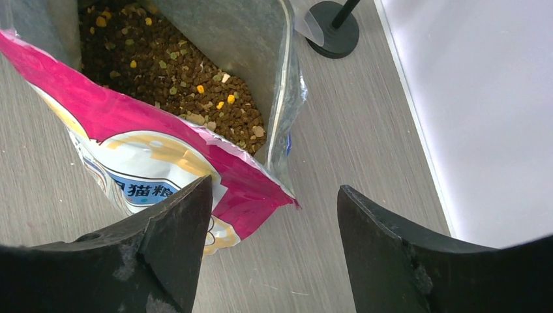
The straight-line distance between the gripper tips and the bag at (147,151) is 6.5cm.
